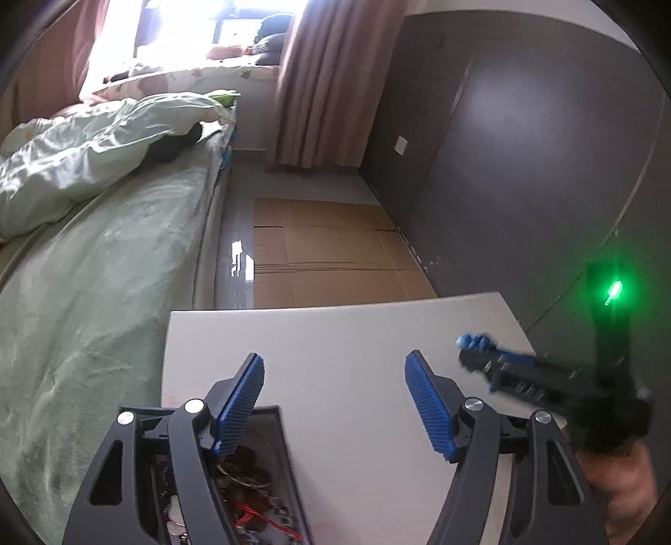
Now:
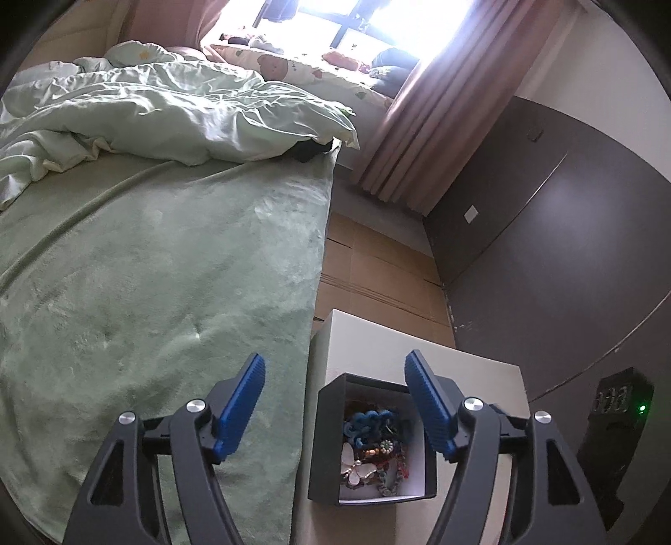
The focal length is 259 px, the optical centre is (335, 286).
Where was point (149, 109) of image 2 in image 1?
[16, 188]
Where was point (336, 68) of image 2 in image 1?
[221, 61]
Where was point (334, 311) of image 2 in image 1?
[175, 315]
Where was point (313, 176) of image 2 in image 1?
[178, 170]
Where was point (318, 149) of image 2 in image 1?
[182, 142]
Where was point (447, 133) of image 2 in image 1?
[347, 75]
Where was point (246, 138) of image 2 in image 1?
[98, 167]
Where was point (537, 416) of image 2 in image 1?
on the gripper
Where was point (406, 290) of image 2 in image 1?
[356, 249]
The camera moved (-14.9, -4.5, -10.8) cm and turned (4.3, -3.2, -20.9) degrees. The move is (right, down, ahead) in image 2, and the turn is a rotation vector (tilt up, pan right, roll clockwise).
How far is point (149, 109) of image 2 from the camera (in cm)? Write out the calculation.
In image 1: (16, 188)
Lens distortion: too large to triangulate
Depth by eye ≈ 31.4 cm
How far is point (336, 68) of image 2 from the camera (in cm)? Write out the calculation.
In image 1: (221, 61)
Lens distortion: too large to triangulate
Depth by eye ≈ 143.4 cm
